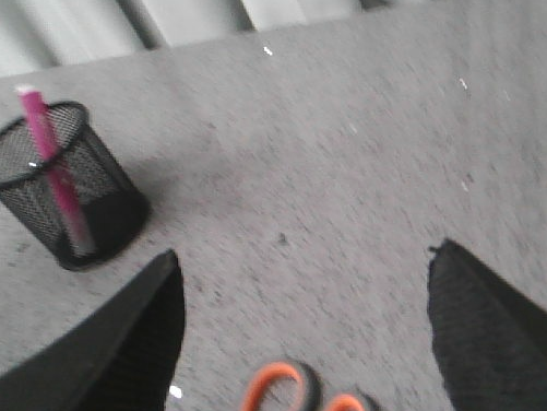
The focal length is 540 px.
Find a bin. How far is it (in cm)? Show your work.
Position in the image: (88, 191)
Endpoints: (7, 125), (132, 240)
Size in the image = sqrt((132 - 7)^2 + (240 - 125)^2) = 170 px
Physical size ≈ 12.7 cm
Distance from the camera = focal length * physical size / size in the image = 540 * 12.7 / 170 = 40.3 cm
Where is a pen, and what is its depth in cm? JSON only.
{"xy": [38, 127], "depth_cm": 38.7}
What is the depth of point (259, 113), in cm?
50.7
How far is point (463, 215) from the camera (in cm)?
34.6
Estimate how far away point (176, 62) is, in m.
0.63
